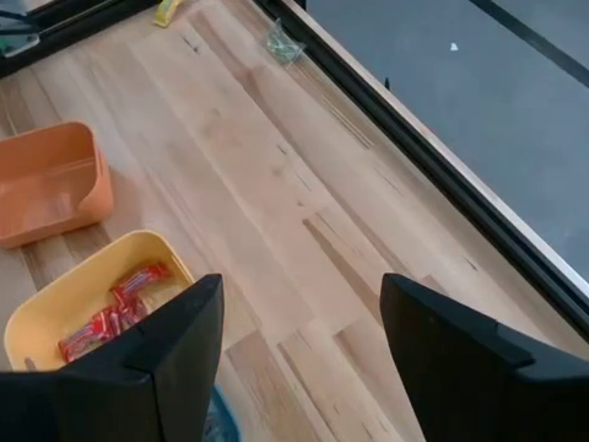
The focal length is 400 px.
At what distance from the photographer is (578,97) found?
168.0 cm

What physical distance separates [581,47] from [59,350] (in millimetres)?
2227

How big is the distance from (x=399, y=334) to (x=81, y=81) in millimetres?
559

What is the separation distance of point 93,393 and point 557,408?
0.056 metres

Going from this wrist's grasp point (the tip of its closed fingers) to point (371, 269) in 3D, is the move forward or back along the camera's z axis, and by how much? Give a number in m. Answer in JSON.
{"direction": "forward", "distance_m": 0.292}

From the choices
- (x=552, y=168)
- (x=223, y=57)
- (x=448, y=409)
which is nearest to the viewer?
(x=448, y=409)

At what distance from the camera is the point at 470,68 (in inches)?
69.14

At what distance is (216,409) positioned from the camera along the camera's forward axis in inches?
12.61

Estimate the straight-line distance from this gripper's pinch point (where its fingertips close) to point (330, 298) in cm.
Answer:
28.8

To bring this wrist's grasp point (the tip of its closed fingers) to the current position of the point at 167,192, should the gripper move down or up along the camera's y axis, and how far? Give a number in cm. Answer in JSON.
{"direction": "up", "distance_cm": 5.1}

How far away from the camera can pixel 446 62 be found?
5.810 ft

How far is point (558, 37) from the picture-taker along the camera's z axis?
1822 millimetres

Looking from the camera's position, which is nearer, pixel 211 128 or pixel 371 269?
pixel 371 269

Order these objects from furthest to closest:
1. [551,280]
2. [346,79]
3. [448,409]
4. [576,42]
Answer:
1. [576,42]
2. [346,79]
3. [551,280]
4. [448,409]

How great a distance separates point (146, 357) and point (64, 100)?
0.546 meters

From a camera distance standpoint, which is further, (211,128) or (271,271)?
(211,128)

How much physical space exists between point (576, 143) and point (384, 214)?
61.05 inches

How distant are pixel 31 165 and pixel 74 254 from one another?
0.123m

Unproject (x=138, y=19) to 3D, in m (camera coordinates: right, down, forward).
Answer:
(-0.226, -0.292, 0.559)

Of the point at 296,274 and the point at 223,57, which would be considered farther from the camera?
the point at 223,57

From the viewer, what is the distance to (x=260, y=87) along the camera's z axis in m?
0.500

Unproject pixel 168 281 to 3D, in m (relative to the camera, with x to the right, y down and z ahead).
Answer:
(-0.124, 0.060, 0.383)

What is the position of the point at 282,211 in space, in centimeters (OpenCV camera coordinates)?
(-1.3, -1.0, 42.9)

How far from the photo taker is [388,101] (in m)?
0.480

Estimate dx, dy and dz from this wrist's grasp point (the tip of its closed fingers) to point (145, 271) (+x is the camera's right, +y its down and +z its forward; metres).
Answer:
(-0.149, 0.031, 0.271)

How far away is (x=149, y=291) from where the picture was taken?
0.379m

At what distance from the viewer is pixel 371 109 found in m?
0.471
